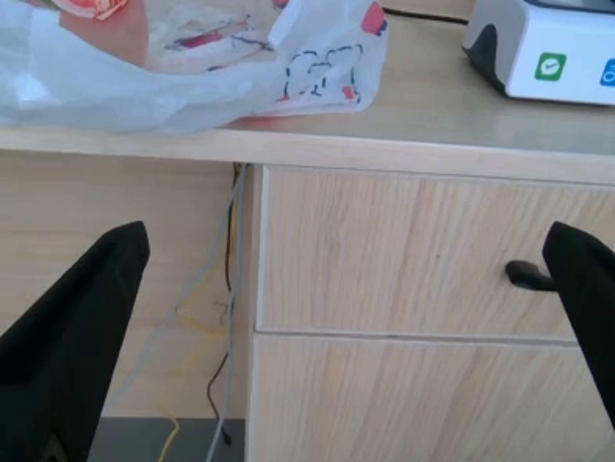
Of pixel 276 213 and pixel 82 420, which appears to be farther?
pixel 276 213

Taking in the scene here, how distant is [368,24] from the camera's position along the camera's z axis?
0.346m

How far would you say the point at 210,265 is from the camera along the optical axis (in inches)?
33.31

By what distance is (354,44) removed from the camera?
0.331m

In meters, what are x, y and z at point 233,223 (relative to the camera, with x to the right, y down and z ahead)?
(-0.115, -0.011, 0.802)

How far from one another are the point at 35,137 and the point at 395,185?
195mm

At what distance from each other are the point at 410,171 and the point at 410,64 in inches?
4.94

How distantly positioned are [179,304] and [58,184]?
10.95 inches

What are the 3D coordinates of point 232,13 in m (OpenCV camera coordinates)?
(-0.062, -0.177, 0.430)

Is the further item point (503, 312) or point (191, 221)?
point (191, 221)

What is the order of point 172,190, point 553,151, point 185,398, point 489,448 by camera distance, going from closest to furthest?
point 553,151, point 489,448, point 172,190, point 185,398

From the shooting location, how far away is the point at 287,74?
0.266 meters

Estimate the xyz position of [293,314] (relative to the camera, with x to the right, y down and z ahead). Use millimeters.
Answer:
(-11, 60, 365)

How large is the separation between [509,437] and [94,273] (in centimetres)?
46.3

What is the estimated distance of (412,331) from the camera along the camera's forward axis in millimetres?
380

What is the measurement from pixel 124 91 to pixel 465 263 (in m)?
0.242

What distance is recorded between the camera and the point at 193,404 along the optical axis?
3.461ft

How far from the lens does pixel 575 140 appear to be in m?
0.308

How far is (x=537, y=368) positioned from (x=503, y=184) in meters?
0.187

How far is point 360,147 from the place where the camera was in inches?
11.41

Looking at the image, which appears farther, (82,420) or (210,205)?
(210,205)

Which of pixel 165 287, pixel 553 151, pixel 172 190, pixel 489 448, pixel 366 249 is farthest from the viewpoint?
pixel 165 287

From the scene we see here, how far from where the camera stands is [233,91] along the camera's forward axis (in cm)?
21.9
